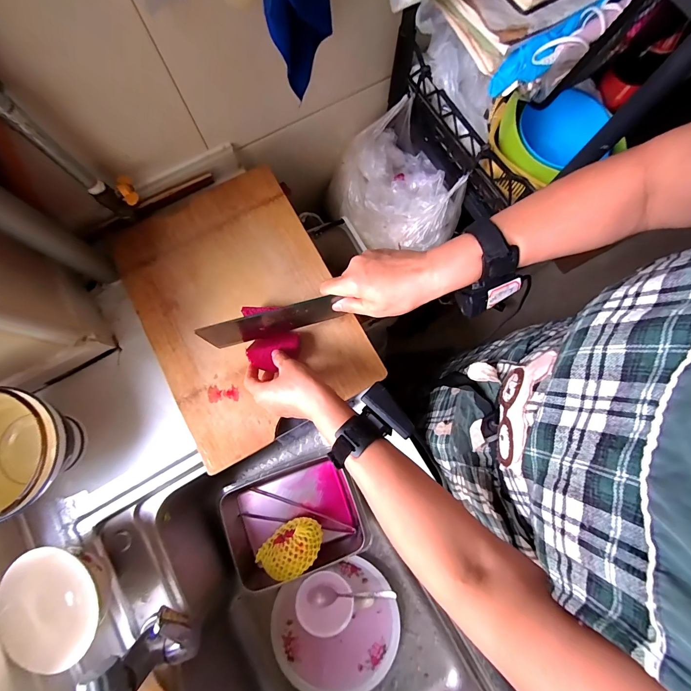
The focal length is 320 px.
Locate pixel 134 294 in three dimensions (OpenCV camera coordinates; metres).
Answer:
(-0.356, -0.086, 0.538)

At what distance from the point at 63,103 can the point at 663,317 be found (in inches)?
26.69

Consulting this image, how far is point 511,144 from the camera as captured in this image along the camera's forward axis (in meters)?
0.527

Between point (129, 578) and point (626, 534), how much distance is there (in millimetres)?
630

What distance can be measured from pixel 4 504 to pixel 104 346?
0.804 feet

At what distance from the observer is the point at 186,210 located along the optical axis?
0.559 m

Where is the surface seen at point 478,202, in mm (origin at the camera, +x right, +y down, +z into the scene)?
(251, -271, 604)

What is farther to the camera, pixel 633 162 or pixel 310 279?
pixel 310 279

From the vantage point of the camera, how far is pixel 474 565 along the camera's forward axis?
0.262m

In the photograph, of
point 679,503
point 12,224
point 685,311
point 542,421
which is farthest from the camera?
point 12,224

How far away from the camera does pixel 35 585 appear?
41.9cm

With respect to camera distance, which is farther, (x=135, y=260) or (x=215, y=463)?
(x=135, y=260)

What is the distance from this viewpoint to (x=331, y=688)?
600 mm

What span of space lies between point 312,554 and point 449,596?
408 mm

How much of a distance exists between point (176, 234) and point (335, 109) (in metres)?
0.417

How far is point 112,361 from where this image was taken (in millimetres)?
542

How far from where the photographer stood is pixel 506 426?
1.036 ft

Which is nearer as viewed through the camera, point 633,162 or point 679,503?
point 679,503

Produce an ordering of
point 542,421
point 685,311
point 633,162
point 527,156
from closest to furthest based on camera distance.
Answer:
point 685,311
point 542,421
point 633,162
point 527,156

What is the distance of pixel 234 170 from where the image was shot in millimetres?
612

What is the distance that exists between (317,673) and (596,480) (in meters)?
0.716

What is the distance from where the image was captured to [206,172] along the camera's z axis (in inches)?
22.74

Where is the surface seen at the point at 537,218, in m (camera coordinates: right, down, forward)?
(0.185, -0.122, 0.306)
